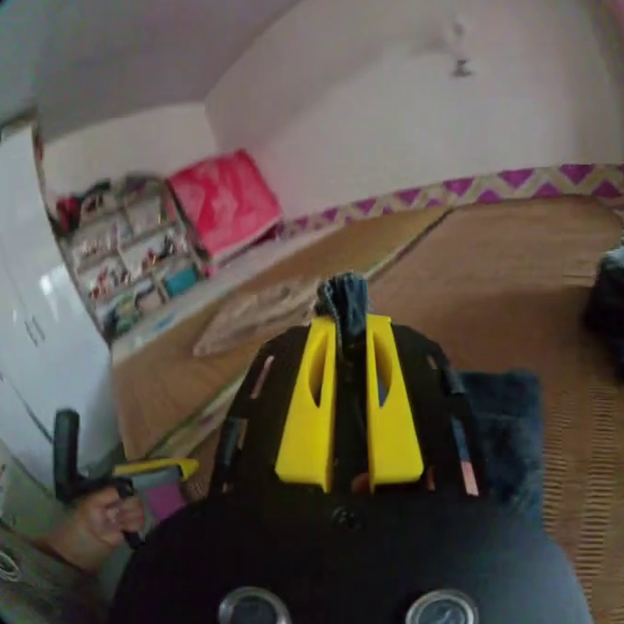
The range from the camera to the spot at x=559, y=253 is 0.5 metres.
The range from the camera to the spot at x=201, y=196 is 2.4 metres.
The range from the camera to the spot at x=120, y=293 is 2.4 metres.
The range from the camera to the spot at x=147, y=292 is 2.5 metres.
The range from the camera to the spot at x=584, y=289 is 0.4 metres.
The range from the camera to the spot at x=135, y=278 is 2.4 metres.
